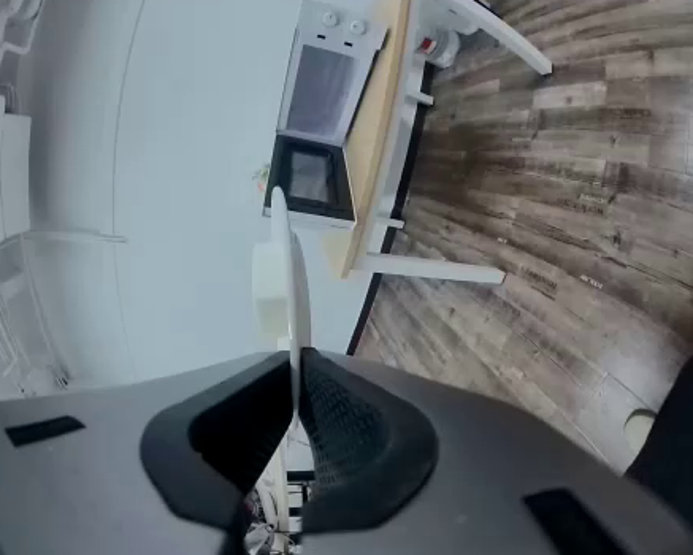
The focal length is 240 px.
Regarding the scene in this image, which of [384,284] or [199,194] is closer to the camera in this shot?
[199,194]

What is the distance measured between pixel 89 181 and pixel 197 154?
0.88 m

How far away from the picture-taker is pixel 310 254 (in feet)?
5.64

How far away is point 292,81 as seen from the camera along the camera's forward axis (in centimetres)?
54.9

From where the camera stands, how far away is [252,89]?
3.732ft

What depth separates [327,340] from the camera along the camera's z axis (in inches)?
82.77

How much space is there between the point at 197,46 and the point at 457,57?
5.596ft

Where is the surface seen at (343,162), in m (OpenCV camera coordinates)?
(-0.001, -0.371, 0.725)

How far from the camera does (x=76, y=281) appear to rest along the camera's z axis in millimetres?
1230

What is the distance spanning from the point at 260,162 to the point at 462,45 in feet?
5.05

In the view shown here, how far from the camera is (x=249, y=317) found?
5.940 ft

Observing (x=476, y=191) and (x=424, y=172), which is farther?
(x=424, y=172)

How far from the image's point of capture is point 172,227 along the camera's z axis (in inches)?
52.74

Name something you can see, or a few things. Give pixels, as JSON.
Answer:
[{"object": "plate", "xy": [294, 278]}]

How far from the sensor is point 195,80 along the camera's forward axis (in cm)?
99.0

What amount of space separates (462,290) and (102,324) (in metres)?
2.67

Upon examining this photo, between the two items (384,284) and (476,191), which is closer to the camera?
(476,191)

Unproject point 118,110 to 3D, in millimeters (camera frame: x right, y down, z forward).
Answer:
(-1472, -1060, 878)
